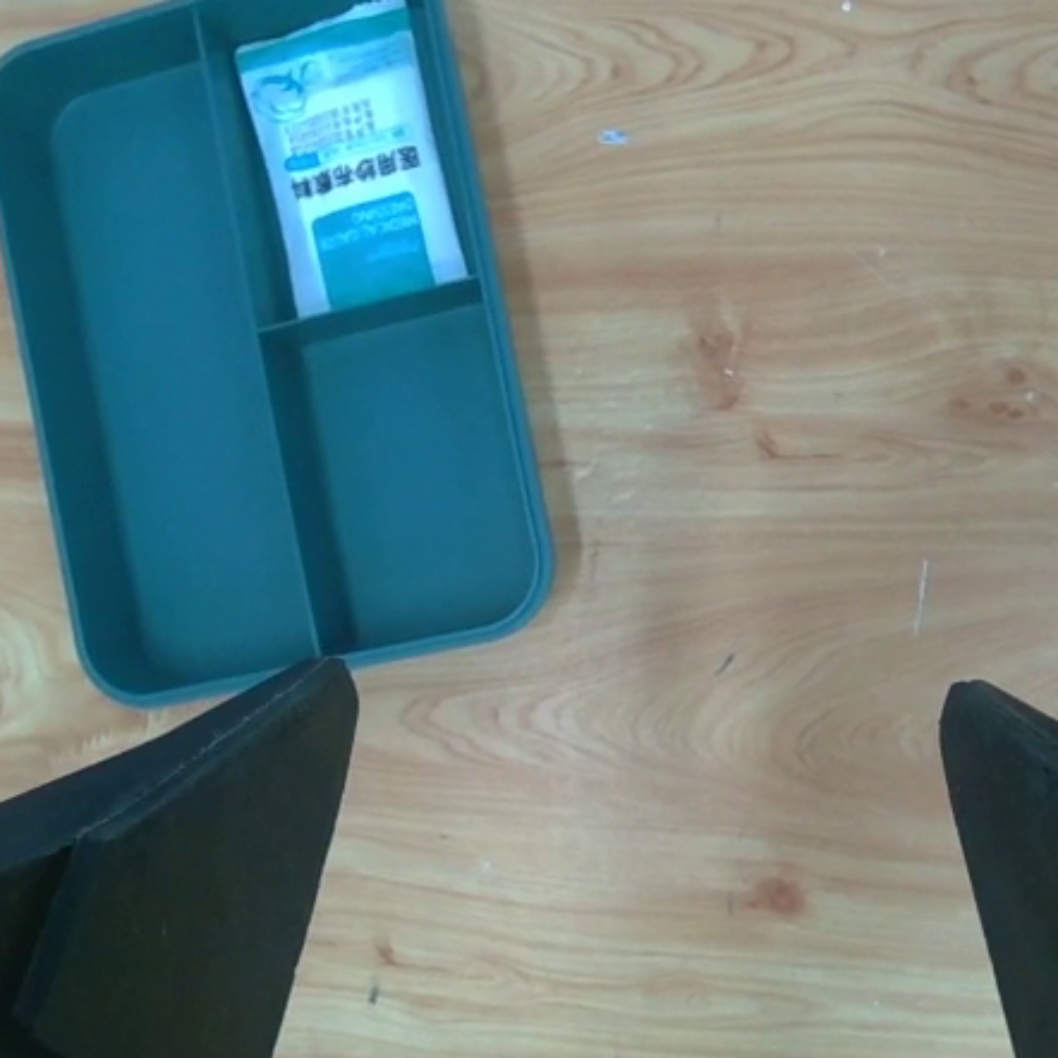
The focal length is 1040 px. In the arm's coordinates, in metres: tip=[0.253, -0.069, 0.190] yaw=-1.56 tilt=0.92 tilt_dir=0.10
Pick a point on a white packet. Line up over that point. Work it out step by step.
White packet: pixel (329, 77)
Spot straight below the gripper: (717, 649)
Gap right in the picture: about -0.127 m
Gap up in the picture: about 0.183 m
Picture right, in the arm's axes = (cos(yaw), sin(yaw)) = (cos(-1.56), sin(-1.56)) = (0.011, -1.000)
Picture up, in the arm's axes = (-sin(yaw), cos(yaw)) = (1.000, 0.011)
Move = gap right * picture right + gap up * picture up = -0.127 * (0.011, -1.000) + 0.183 * (1.000, 0.011) = (0.182, 0.129) m
New position = tip + move = (0.253, -0.069) + (0.182, 0.129) = (0.435, 0.060) m
Distance to move = sqrt(0.182^2 + 0.129^2) = 0.223 m
Lined up already (within 0.02 m)? 0.223 >= 0.02, so no
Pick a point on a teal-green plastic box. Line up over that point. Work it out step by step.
Teal-green plastic box: pixel (288, 458)
Spot straight below the gripper: (717, 649)
Gap right in the picture: about -0.132 m
Gap up in the picture: about 0.057 m
Picture right, in the arm's axes = (cos(yaw), sin(yaw)) = (cos(-1.56), sin(-1.56)) = (0.011, -1.000)
Picture up, in the arm's axes = (-sin(yaw), cos(yaw)) = (1.000, 0.011)
Move = gap right * picture right + gap up * picture up = -0.132 * (0.011, -1.000) + 0.057 * (1.000, 0.011) = (0.056, 0.133) m
New position = tip + move = (0.253, -0.069) + (0.056, 0.133) = (0.309, 0.064) m
Distance to move = sqrt(0.056^2 + 0.133^2) = 0.144 m
Lined up already (within 0.02 m)? 0.144 >= 0.02, so no
